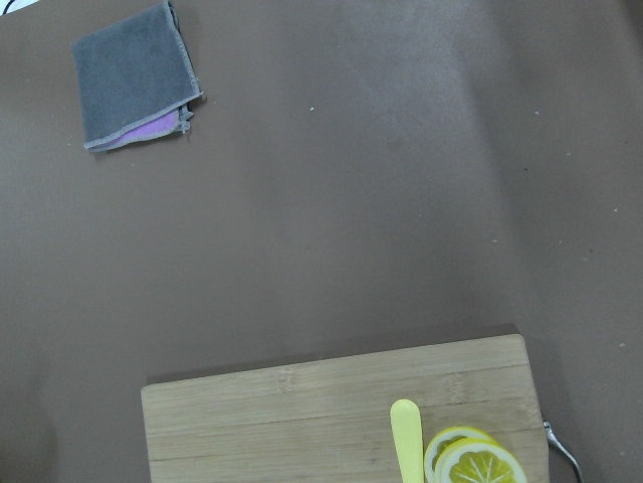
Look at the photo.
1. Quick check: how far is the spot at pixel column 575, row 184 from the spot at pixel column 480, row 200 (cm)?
Approx. 6.8cm
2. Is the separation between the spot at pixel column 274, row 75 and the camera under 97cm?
Yes
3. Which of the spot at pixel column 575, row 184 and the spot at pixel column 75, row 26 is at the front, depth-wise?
The spot at pixel column 575, row 184
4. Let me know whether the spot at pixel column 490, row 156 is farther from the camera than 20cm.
Yes
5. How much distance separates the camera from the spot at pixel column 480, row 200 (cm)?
Approx. 36.5cm
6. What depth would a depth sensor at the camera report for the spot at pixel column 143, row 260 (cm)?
Approx. 45.2cm
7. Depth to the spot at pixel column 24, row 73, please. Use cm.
Approx. 51.6cm
